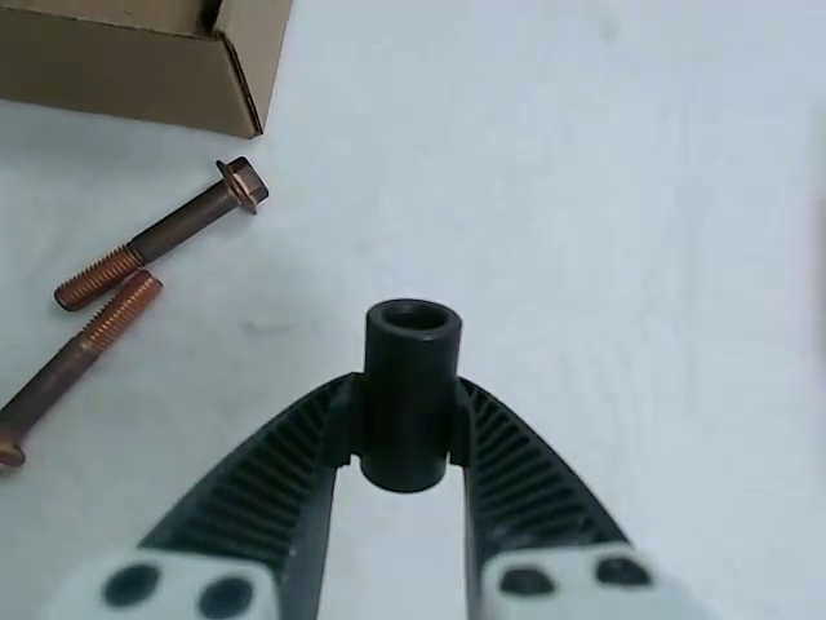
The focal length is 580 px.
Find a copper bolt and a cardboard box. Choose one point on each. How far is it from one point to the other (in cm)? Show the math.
Copper bolt: pixel (241, 187), depth ≈ 19.2 cm
Cardboard box: pixel (190, 63), depth ≈ 17.1 cm
Difference across the image ≈ 3.3 cm
Depth difference = 19.2 - 17.1 = 2.1 cm
Total distance = √(difference across the image² + depth difference²) = √(3.3² + 2.1²) = 3.9 cm
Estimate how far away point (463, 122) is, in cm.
21.8
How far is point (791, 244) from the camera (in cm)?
21.6
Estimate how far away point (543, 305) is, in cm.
20.4
